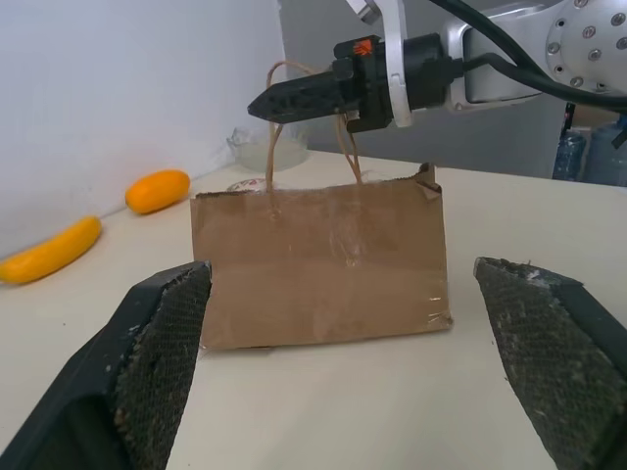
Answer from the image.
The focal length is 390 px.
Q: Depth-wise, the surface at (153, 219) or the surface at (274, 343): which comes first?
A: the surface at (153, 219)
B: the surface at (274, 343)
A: B: the surface at (274, 343)
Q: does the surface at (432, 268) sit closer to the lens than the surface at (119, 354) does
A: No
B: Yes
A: A: No
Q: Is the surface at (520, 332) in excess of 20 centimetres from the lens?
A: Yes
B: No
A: B: No
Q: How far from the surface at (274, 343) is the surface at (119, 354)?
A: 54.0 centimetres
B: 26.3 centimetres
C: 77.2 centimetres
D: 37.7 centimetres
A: B: 26.3 centimetres
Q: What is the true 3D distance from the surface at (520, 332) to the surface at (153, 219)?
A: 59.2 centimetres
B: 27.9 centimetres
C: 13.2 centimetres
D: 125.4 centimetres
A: A: 59.2 centimetres
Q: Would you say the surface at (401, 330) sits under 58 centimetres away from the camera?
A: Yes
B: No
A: A: Yes
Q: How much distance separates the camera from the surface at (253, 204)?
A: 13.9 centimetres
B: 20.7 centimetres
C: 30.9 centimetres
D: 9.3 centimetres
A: C: 30.9 centimetres
